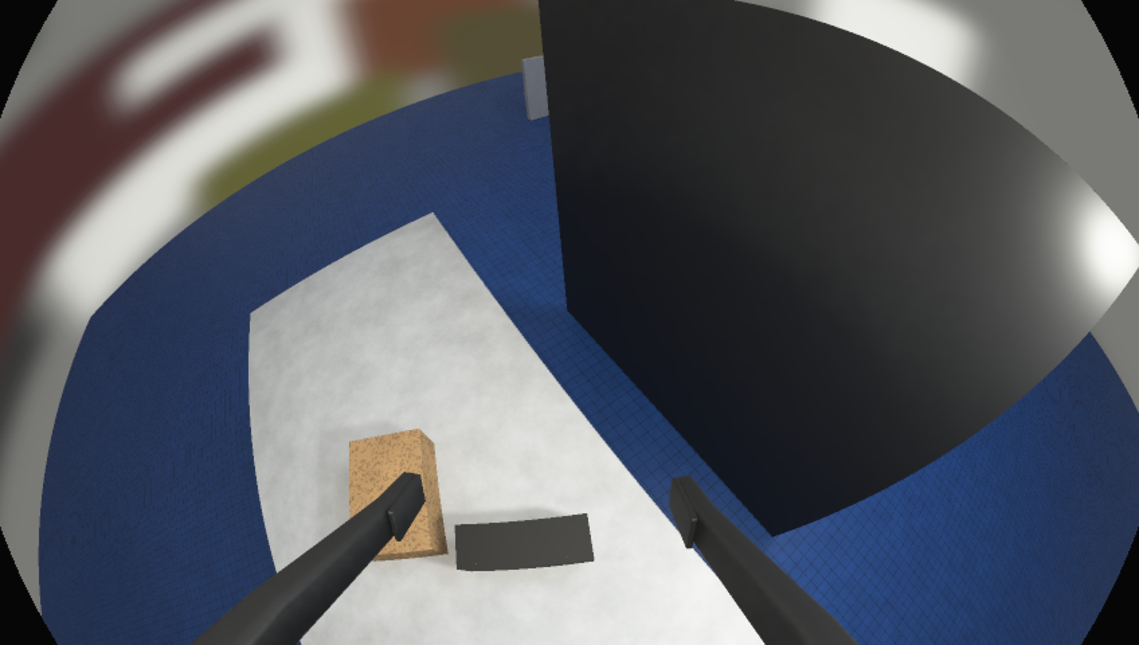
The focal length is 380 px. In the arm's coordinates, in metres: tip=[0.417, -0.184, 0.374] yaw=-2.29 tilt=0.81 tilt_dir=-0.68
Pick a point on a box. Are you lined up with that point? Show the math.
Box: pixel (380, 470)
Spot straight below the gripper: (576, 552)
Error right in the image ≈ -0.240 m
Error up in the image ≈ 0.082 m
Image right, in the arm's axes = (cos(yaw), sin(yaw)) = (cos(-2.29), sin(-2.29)) = (-0.659, -0.752)
Image up, in the arm's axes = (-sin(yaw), cos(yaw)) = (0.752, -0.659)
Move = error right × image right + error up × image up = -0.240 × (-0.659, -0.752) + 0.082 × (0.752, -0.659) = (0.220, 0.126) m
Target = tip + move = (0.417, -0.184) + (0.220, 0.126) = (0.637, -0.058) m
Distance to move = √(0.220² + 0.126²) = 0.254 m
Lined up (within 0.02 m)? 0.254 ≥ 0.02, so no
